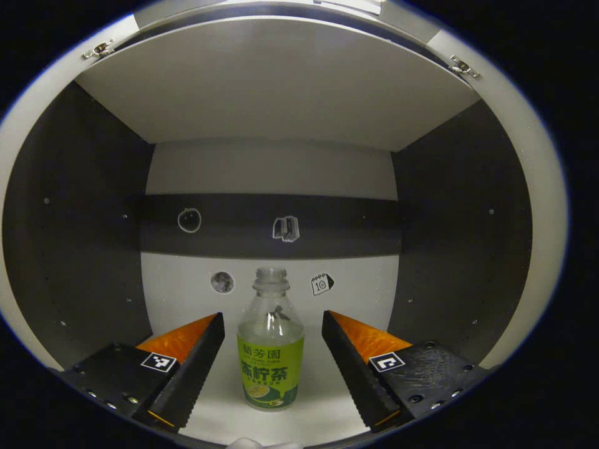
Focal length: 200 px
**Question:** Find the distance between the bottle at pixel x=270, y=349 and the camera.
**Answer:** approximately 11.8 cm

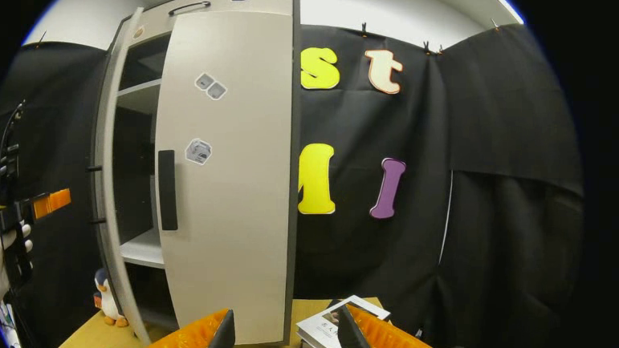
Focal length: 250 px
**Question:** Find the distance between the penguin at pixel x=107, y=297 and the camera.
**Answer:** approximately 47.7 cm

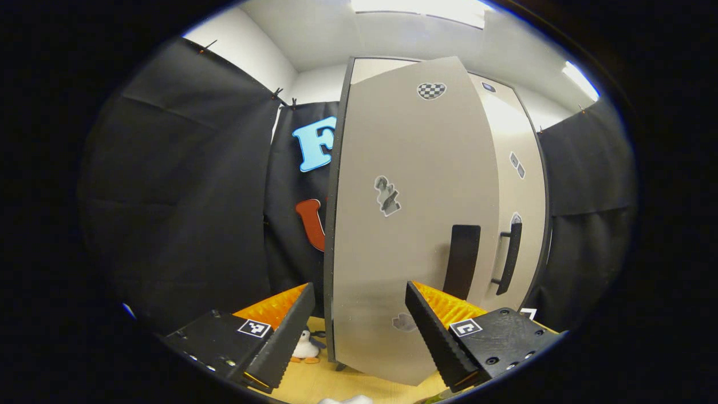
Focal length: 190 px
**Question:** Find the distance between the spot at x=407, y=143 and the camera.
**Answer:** approximately 26.3 cm

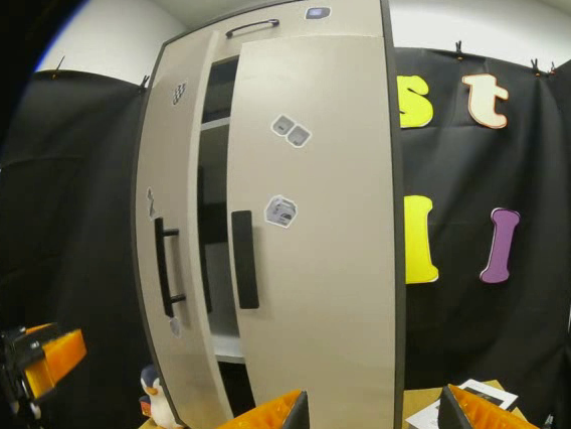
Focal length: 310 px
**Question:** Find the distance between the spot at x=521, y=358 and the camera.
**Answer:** approximately 72.9 cm

